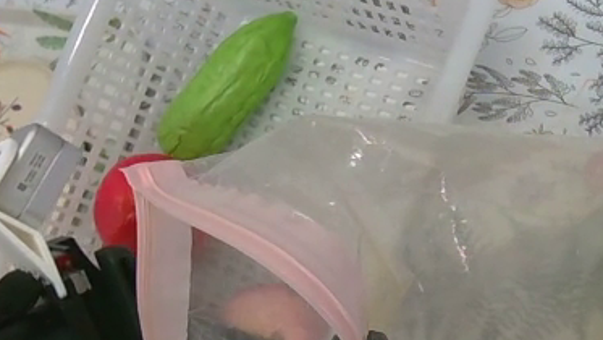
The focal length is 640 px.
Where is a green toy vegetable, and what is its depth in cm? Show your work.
Location: (243, 70)
Endpoints: (205, 63), (258, 105)
Size in the image = √((258 − 205)² + (105 − 63)²) = 68 px
Physical size ≈ 4.5 cm
Depth = focal length × physical size / size in the image = 640 × 4.5 / 68 = 42.4 cm
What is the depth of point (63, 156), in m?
0.27
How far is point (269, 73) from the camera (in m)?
0.43
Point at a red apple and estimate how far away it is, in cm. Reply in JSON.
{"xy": [113, 201], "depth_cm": 41.2}
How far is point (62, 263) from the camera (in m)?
0.29
